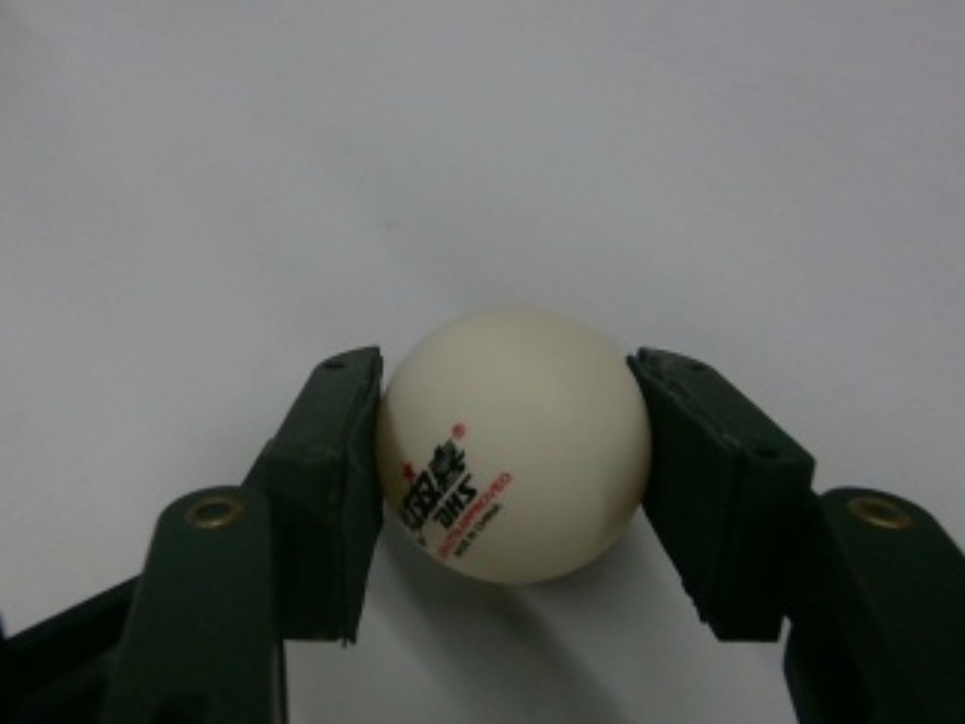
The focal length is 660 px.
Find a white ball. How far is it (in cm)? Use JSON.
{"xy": [514, 426], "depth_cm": 7.5}
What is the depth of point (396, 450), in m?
0.081
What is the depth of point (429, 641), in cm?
10.4
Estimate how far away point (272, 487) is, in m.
0.070
